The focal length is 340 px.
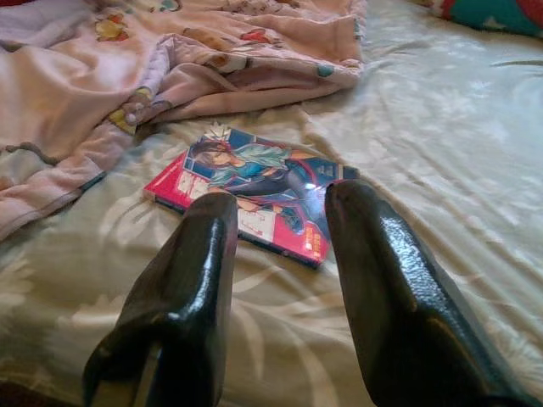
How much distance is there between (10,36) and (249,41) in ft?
1.280

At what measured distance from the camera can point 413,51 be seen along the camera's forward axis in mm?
754

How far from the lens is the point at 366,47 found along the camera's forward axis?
744mm

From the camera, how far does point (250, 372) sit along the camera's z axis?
10.82 inches

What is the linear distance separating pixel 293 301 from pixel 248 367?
6.5cm

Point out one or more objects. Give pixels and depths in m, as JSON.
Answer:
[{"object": "bed", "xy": [442, 126], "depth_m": 0.528}, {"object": "magazine", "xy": [255, 181], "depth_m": 0.385}]

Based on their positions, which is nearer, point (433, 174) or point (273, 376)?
point (273, 376)

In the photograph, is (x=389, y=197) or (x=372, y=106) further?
(x=372, y=106)

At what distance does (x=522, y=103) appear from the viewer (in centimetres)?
60.0

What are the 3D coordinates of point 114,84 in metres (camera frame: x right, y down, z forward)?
(-0.185, -0.136, 0.399)

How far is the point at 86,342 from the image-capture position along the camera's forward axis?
292mm

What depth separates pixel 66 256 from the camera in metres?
0.315

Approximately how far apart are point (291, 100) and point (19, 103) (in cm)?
35.0

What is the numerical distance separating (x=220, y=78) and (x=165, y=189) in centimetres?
21.4

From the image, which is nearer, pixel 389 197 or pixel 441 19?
pixel 389 197

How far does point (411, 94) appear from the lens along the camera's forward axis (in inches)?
23.63

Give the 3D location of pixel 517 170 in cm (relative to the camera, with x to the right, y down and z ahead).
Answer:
(33.3, -3.9, 45.4)

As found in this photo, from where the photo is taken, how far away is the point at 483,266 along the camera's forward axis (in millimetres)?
328
